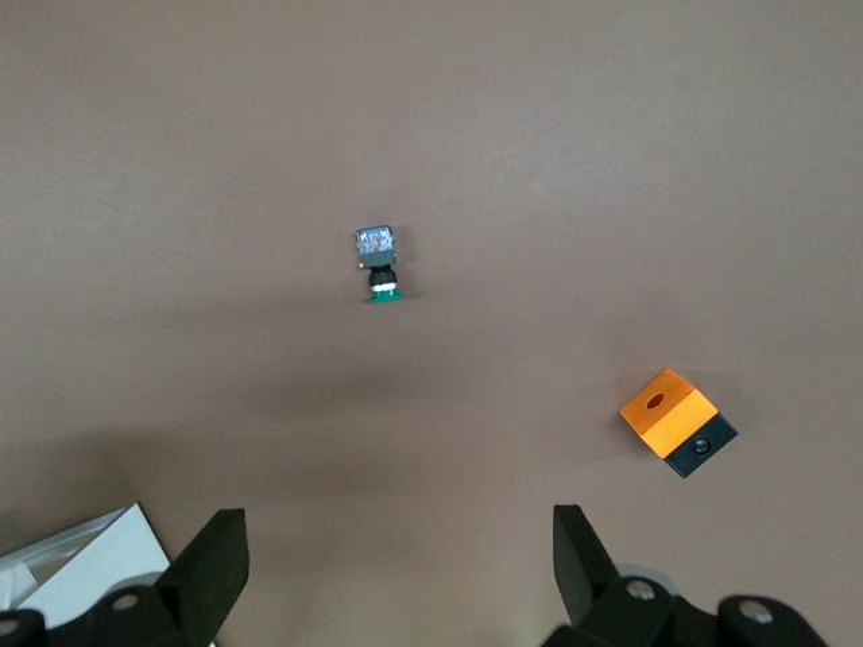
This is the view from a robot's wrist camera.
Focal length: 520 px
The green-capped button located at x=382, y=264 sits 15.7 inches from the gripper's fingertips.
Horizontally, the orange block located at x=677, y=422 is offset from the gripper to the right.
The forward offset of the orange block located at x=677, y=422 from the gripper's fingertips along the gripper's axis is 13.2 inches.
